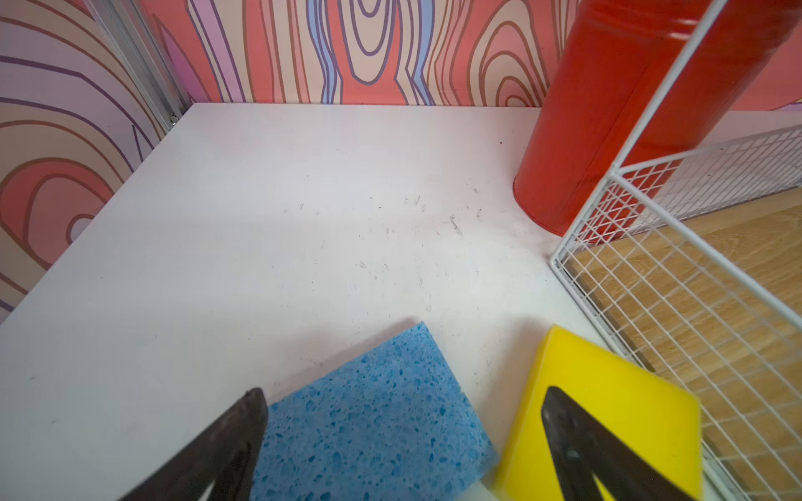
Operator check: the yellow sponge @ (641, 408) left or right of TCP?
Right
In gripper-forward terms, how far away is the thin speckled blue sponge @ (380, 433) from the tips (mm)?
26 mm
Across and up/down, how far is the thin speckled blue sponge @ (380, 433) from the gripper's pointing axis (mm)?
11 mm left and 55 mm down
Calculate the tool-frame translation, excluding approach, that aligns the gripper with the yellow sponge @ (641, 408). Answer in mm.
120 mm right and 42 mm down
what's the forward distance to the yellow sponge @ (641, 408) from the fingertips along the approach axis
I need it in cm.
2.8 cm
